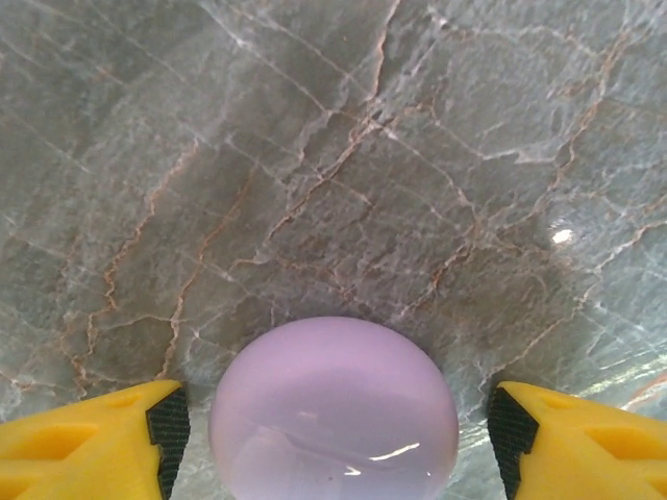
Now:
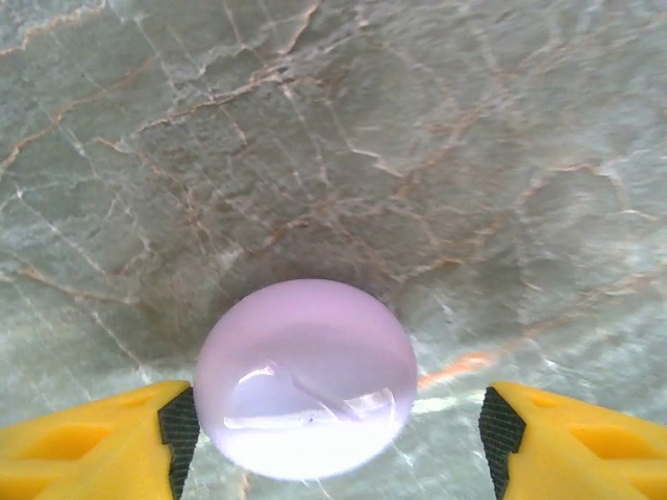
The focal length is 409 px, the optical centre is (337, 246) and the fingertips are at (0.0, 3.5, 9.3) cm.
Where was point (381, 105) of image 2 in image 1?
[498, 96]
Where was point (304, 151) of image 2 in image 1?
[432, 184]
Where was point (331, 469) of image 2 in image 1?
out of view
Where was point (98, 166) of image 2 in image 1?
[247, 284]
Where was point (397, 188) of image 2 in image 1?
[553, 174]
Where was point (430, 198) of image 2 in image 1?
[599, 167]
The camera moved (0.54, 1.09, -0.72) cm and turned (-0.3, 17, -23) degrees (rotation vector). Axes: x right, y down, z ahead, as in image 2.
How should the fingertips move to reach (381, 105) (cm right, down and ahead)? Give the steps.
Match in image 1: (498, 96)
Lens distortion: small
With the camera's turn undone = (498, 96) rotated by (0.3, -17, 23) degrees = (413, 152)
Parallax in y = 152 - 105 = 47 px
Pixels from centre = 152 - 246 = -94 px
Depth = (focal length × move down - pixels from centre × move ahead) / parallax = (409 × 1.09 - (-94) × (-0.72)) / 47 = (445.81 - 67.68) / 47 = 378.13 / 47 = 8.0 cm
Right of the camera = (x - centre x) × depth / focal length = (381 - 337) × 8.0 / 409 = 0.9 cm
Down from the camera = (y - centre y) × depth / focal length = (105 - 246) × 8.0 / 409 = -2.8 cm
Offset = (right, down, depth) - fingertips = (0.9, -2.8, 8.0) - (0.0, 3.5, 9.3) = (0.9, -6.3, -1.3) cm
Would closing now pinch that exact spot? no
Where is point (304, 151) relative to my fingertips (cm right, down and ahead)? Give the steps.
Match in image 1: (432, 184)
Lens distortion: small
With the camera's turn undone = (432, 184) rotated by (0.3, -17, 23) degrees = (329, 201)
Parallax in y = 201 - 151 = 50 px
Pixels from centre = 201 - 246 = -45 px
Depth = (focal length × move down - pixels from centre × move ahead) / parallax = (409 × 1.09 - (-45) × (-0.72)) / 50 = (445.81 - 32.4) / 50 = 413.41 / 50 = 8.3 cm
Right of the camera = (x - centre x) × depth / focal length = (304 - 337) × 8.3 / 409 = -0.7 cm
Down from the camera = (y - centre y) × depth / focal length = (151 - 246) × 8.3 / 409 = -1.9 cm
Offset = (right, down, depth) - fingertips = (-0.7, -1.9, 8.3) - (0.0, 3.5, 9.3) = (-0.7, -5.4, -1.0) cm
Would closing now pinch that exact spot? no
